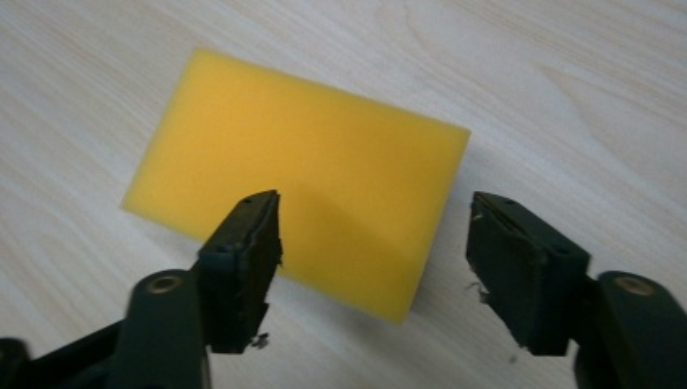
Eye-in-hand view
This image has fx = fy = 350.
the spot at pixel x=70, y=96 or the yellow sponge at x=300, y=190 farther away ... The spot at pixel x=70, y=96.
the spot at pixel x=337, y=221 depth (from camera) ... 12.3 cm.
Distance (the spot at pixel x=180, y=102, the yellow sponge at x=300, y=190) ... 6.2 cm.
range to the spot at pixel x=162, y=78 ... 17.7 cm.
